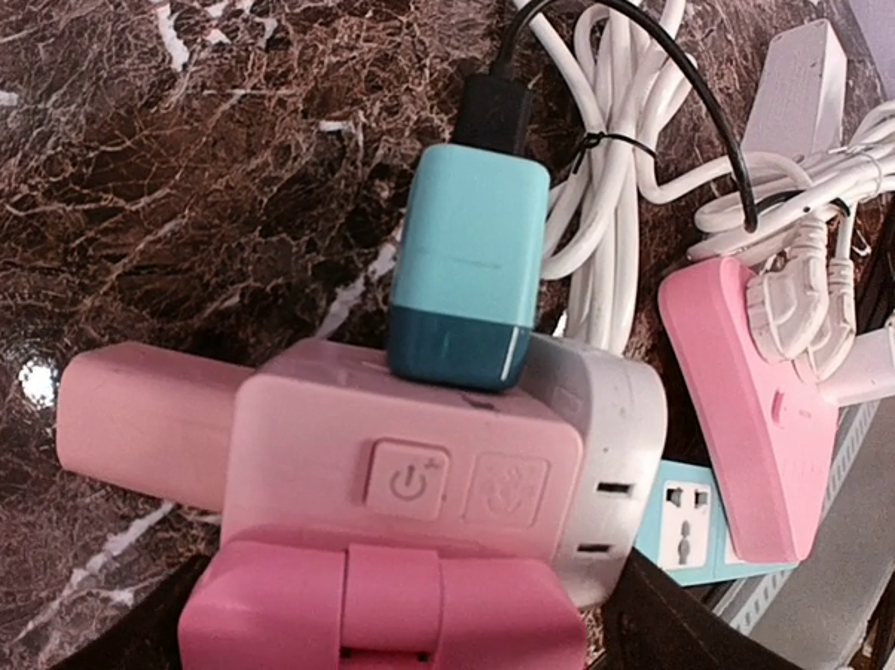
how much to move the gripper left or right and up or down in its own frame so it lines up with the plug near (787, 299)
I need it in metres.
right: 0.134 m and up: 0.032 m
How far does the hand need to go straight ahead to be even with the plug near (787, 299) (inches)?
3.0 in
